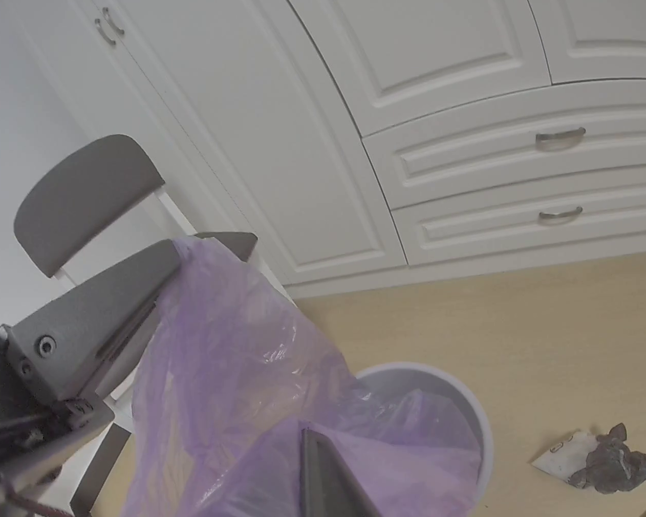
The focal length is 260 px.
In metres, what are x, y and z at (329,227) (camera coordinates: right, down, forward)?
(0.019, -0.086, 0.728)

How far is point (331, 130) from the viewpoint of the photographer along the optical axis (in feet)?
1.837

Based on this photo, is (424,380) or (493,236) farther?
(493,236)

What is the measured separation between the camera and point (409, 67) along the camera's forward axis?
44.1cm

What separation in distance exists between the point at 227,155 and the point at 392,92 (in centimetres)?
42.2

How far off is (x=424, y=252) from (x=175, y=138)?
29.38 inches

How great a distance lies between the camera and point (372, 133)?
54.6cm

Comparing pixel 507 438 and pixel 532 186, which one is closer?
pixel 507 438

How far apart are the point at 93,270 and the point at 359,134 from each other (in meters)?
1.027

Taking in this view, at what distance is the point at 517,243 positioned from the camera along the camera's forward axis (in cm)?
59.2

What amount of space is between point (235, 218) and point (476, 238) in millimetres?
674

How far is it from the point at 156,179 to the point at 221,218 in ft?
0.818

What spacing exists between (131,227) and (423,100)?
1113 millimetres

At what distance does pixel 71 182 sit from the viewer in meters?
0.465

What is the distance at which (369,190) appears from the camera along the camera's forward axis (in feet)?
2.065

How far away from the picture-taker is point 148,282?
7.7 cm

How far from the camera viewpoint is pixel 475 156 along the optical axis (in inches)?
19.84

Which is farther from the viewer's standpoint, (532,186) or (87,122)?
(87,122)

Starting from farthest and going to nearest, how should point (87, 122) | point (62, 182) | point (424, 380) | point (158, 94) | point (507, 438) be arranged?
point (87, 122), point (158, 94), point (62, 182), point (507, 438), point (424, 380)

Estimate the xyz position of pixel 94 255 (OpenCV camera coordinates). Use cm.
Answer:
(-88.8, -4.2, 82.5)

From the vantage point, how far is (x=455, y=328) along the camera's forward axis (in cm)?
60.0

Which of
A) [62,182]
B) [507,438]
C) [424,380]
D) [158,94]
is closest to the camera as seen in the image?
[424,380]

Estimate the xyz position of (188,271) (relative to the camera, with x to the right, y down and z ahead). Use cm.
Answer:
(-5.5, 0.4, 10.1)
